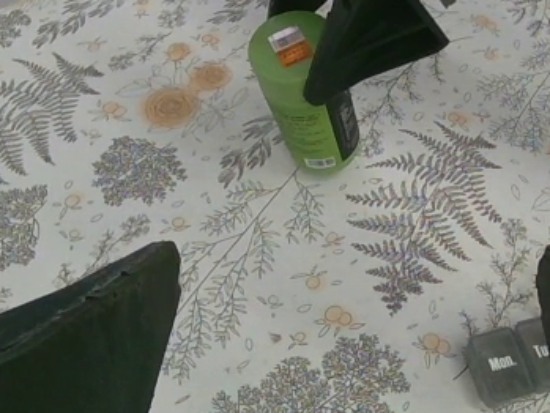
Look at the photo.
Depth estimate for pixel (x=219, y=226), please. 41 centimeters.
Depth estimate for pixel (x=311, y=79), please. 32 centimeters.
Depth estimate for pixel (x=336, y=218), please. 41 centimeters.
Depth estimate for pixel (x=3, y=199), please. 43 centimeters.
Depth estimate for pixel (x=286, y=352), please. 36 centimeters.
Depth estimate for pixel (x=353, y=227), please. 40 centimeters.
